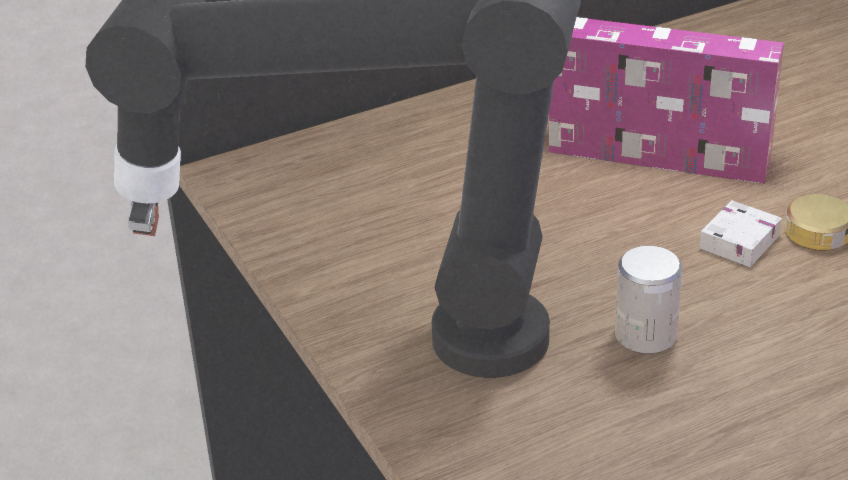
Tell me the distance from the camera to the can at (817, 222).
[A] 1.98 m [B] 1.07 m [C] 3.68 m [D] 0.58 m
[A] 1.98 m
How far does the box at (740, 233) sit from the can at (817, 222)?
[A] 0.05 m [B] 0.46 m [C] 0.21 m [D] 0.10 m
[D] 0.10 m
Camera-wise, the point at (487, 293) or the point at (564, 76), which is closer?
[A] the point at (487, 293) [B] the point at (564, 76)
[A] the point at (487, 293)
